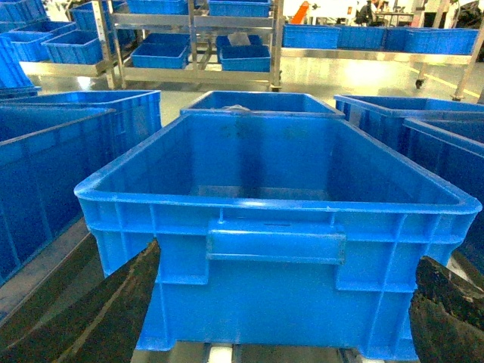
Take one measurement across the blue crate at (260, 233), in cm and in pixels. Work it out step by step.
Actual size: about 29.2 cm
Opposite edges: (88, 227), (461, 242)
Size in pixels = sqrt((461 - 88)^2 + (242 - 227)^2) = 373 px
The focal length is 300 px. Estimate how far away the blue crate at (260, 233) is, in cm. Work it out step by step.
Depth = focal length * actual size / size in pixels = 300 * 29.2 / 373 = 23.5 cm
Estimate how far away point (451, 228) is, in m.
0.233
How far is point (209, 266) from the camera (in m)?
0.247
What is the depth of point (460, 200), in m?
0.240
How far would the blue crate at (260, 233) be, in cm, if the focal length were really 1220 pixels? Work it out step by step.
Depth = focal length * actual size / size in pixels = 1220 * 29.2 / 373 = 95.5 cm
